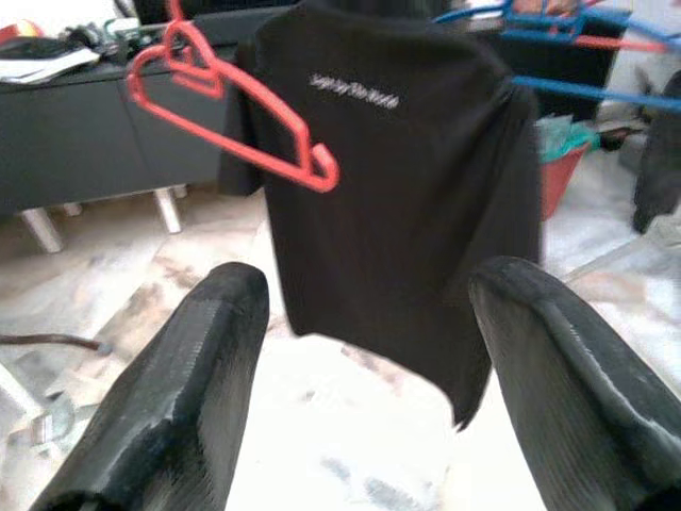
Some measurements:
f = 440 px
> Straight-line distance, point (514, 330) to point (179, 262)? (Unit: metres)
Just about 1.349 m.
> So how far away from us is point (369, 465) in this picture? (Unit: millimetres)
It's 824 mm away.
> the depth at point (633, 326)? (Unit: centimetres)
It's 105.2 cm away.
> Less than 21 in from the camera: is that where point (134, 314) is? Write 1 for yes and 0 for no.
0
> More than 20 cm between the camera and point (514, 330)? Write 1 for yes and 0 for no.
0
